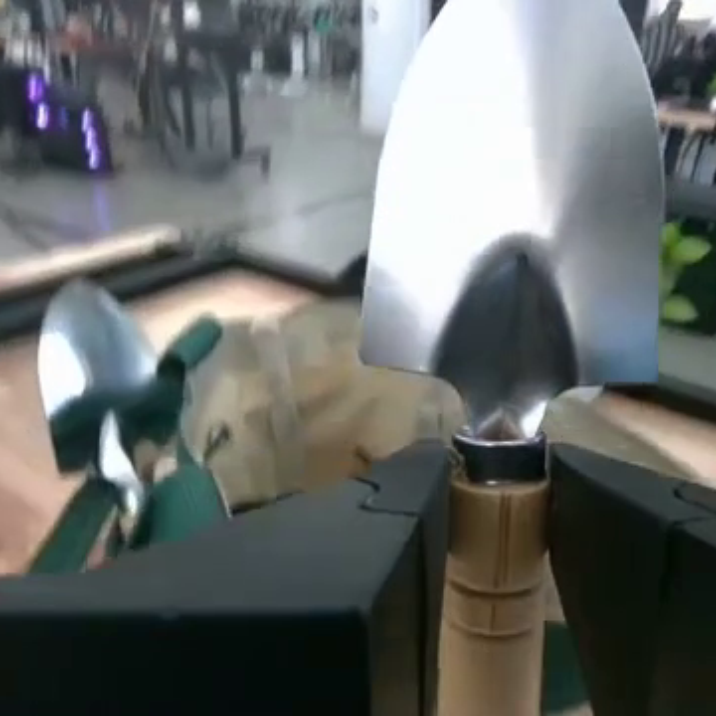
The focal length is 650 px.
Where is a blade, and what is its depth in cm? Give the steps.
Location: (512, 269)
Endpoints: (373, 207), (661, 222)
Apparent size = √((661 − 373)² + (222 − 207)²) = 288 px
Physical size ≈ 4.3 cm
Depth = focal length × physical size / apparent size = 650 × 4.3 / 288 = 9.7 cm
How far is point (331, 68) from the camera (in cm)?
493.3
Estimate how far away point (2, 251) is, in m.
3.011
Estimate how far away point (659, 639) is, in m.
0.062
